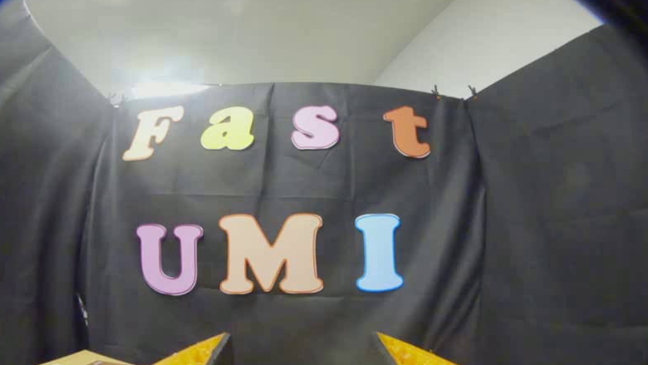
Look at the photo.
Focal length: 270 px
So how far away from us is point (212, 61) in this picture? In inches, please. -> 96.4 in
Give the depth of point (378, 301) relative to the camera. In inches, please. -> 34.7 in
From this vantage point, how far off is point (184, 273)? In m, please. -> 0.901 m
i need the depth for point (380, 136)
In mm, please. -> 1190 mm
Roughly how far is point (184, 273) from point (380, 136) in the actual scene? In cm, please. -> 105.0 cm
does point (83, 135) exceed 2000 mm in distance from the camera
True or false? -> false
